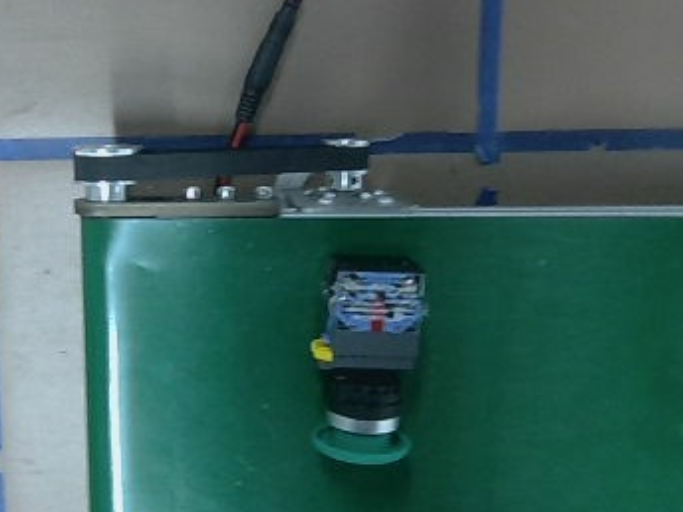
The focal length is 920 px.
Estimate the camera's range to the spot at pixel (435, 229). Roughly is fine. about 0.38 m
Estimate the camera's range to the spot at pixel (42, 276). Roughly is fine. about 0.42 m
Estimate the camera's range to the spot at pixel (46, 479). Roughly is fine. about 0.44 m
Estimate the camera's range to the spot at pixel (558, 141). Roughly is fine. about 0.45 m
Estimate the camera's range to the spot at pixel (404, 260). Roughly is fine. about 0.37 m
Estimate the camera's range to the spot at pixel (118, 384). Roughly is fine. about 0.37 m
